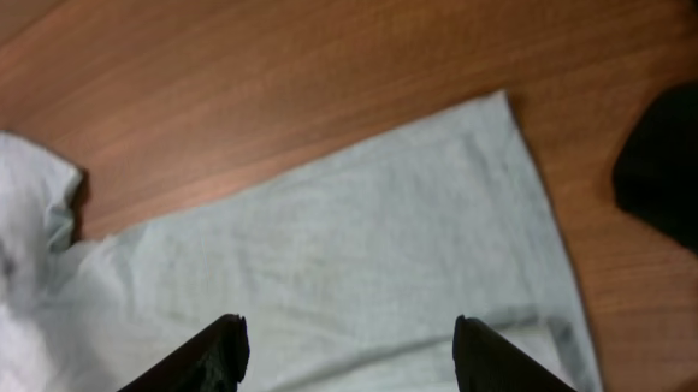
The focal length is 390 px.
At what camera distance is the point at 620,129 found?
8.61 inches

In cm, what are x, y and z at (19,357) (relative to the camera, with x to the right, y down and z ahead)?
(-37.2, 18.3, 44.0)

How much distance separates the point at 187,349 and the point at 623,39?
262 mm

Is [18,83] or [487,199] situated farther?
[18,83]

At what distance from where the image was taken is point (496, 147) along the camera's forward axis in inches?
9.62

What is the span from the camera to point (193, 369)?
6.5cm

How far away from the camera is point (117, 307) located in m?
0.378

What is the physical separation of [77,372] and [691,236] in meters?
0.529

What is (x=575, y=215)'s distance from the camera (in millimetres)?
229

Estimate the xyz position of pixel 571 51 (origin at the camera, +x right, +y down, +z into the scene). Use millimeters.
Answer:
(131, -85, 227)

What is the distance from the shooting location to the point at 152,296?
360mm

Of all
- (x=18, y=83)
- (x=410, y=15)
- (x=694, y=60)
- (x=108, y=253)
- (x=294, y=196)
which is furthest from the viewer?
(x=18, y=83)

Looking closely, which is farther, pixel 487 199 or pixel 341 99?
pixel 341 99

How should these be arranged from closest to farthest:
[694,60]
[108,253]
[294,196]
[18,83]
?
[694,60] → [294,196] → [108,253] → [18,83]

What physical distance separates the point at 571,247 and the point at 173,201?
1.020ft

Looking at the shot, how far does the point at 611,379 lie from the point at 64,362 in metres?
0.494

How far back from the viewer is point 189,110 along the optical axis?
337 millimetres

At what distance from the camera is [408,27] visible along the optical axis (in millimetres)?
262

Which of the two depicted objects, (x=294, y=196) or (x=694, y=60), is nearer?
(x=694, y=60)

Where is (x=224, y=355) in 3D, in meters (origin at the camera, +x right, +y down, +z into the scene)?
(-0.025, 0.032, 0.079)

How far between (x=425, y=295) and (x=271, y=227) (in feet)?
0.421

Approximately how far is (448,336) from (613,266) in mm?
107

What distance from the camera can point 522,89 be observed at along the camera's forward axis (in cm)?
23.7
